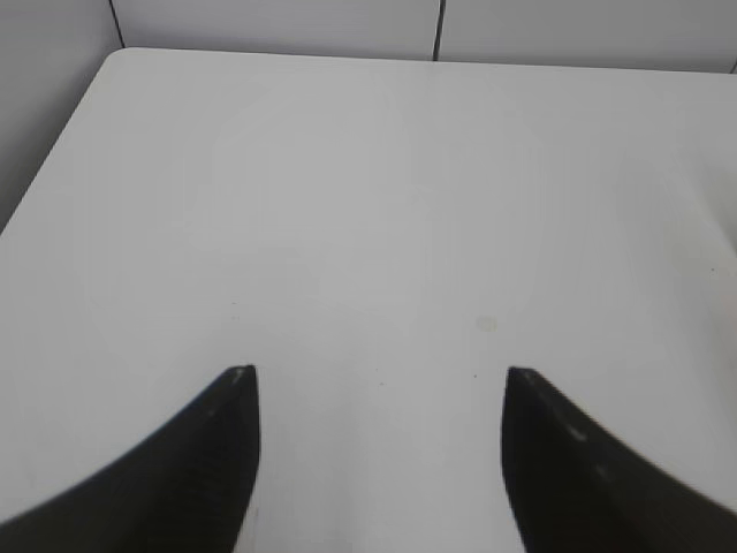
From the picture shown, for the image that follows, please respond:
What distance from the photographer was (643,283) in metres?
0.438

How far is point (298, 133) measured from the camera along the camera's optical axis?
556 mm

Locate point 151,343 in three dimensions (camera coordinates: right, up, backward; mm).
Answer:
(-147, -58, -385)

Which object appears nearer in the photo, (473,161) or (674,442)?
(674,442)

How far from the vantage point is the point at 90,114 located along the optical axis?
22.13 inches

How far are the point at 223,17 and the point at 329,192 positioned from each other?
0.303m

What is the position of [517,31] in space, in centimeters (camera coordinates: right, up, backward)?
(17.4, 26.3, -66.4)

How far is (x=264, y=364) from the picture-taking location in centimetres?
37.9

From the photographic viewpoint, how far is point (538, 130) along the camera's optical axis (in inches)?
22.47

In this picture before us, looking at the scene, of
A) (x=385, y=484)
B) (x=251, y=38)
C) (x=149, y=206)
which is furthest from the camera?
(x=251, y=38)

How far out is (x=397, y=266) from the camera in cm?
44.3

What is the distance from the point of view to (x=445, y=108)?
59.3 centimetres

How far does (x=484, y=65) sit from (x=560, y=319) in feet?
1.179

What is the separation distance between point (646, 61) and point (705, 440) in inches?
19.50

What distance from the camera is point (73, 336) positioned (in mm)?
386

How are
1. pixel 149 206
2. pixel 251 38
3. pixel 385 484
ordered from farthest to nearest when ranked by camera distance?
pixel 251 38 > pixel 149 206 > pixel 385 484

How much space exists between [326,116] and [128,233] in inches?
9.02

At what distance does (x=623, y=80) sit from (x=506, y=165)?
21.8cm

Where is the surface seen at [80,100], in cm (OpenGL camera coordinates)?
(-31.2, 16.9, -61.8)

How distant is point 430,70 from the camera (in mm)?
643

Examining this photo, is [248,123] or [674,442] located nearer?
[674,442]

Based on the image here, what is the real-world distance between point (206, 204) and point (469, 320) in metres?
0.240

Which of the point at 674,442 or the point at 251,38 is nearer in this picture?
the point at 674,442
